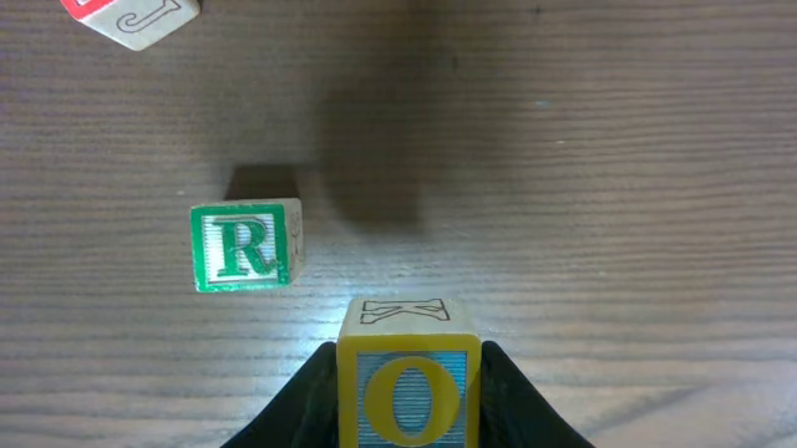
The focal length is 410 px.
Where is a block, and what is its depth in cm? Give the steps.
Position in the image: (407, 341)
Edge pixels: (338, 373), (478, 373)
Size in pixels = 478 - 338 = 140 px
Physical size ≈ 2.8 cm
Depth = focal length · physical size / size in pixels = 410 · 2.8 / 140 = 8.2 cm
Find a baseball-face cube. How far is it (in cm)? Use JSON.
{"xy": [137, 23], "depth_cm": 13.2}
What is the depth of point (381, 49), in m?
0.153
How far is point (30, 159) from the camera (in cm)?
14.7
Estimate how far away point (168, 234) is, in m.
0.155
